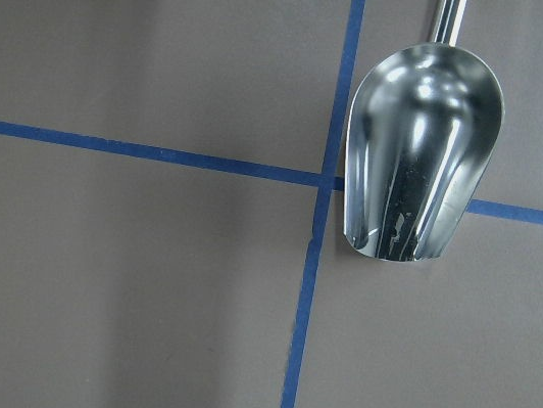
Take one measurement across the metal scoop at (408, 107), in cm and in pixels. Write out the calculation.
True span ≈ 9.7 cm
Opposite edges: (357, 88), (497, 141)
Apparent span = sqrt((497 - 357)^2 + (141 - 88)^2) = 150 px
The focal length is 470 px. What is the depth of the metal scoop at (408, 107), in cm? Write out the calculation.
Distance from the camera = focal length * true span / apparent span = 470 * 9.7 / 150 = 30.4 cm
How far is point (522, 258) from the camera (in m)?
0.340
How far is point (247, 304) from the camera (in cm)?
35.3
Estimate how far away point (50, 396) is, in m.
0.362
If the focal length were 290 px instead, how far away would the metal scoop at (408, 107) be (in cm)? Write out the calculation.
Distance from the camera = focal length * true span / apparent span = 290 * 9.7 / 150 = 18.8 cm
